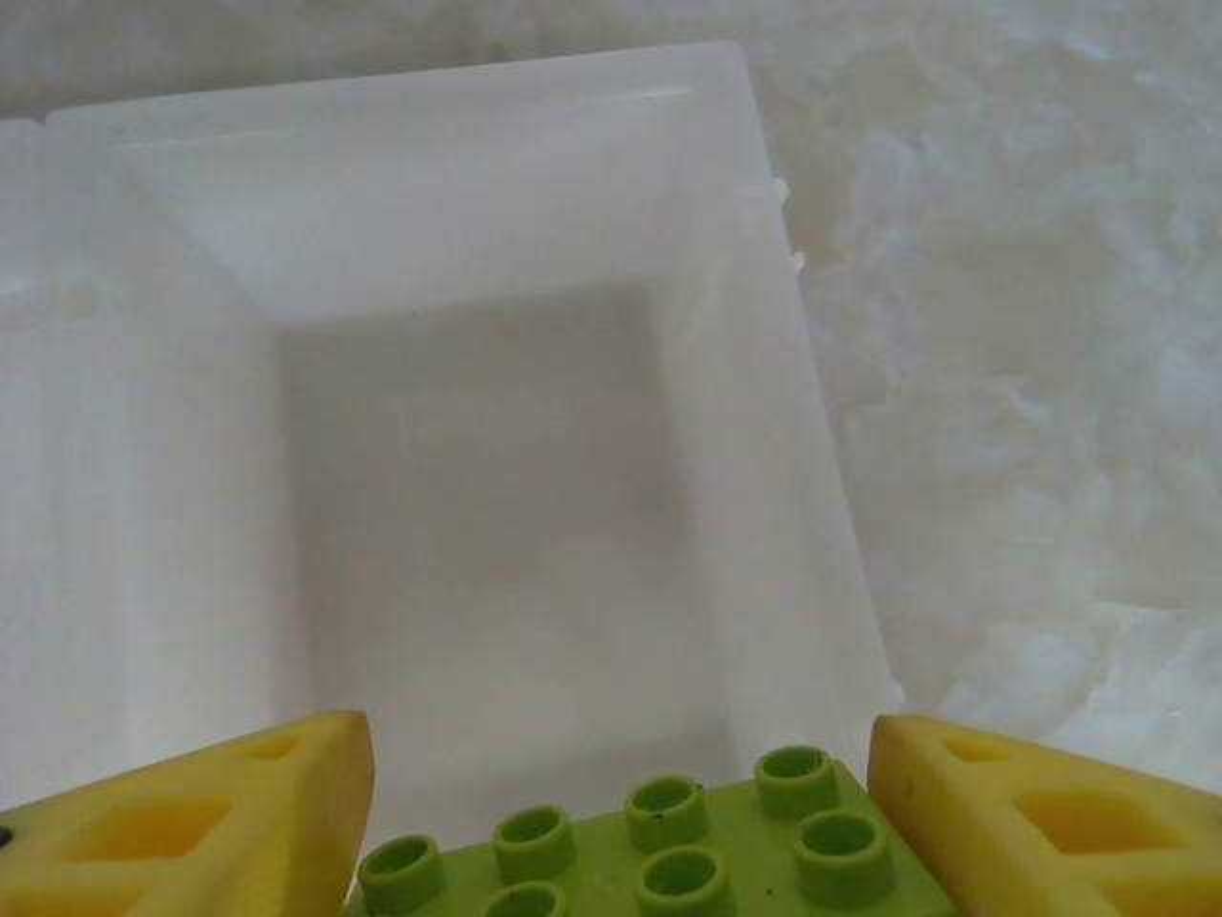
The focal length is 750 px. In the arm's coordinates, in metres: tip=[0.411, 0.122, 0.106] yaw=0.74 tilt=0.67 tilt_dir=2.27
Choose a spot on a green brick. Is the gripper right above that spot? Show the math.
Green brick: pixel (650, 860)
Spot straight below the gripper: (600, 691)
Offset right in the image ≈ 0.002 m
Offset up in the image ≈ -0.008 m
Image right, in the arm's axes = (cos(yaw), sin(yaw)) = (cos(0.74), sin(0.74)) = (0.738, 0.674)
Image up, in the arm's axes = (-sin(yaw), cos(yaw)) = (-0.674, 0.738)
Move = offset right × image right + offset up × image up = 0.002 × (0.738, 0.674) + (-0.008) × (-0.674, 0.738) = (0.007, -0.005) m
New position = tip + move = (0.411, 0.122) + (0.007, -0.005) = (0.418, 0.117) m
Length of the move = √(0.007² + (-0.005)²) = 0.009 m
Lined up (within 0.02 m)? 0.009 < 0.02, so yes
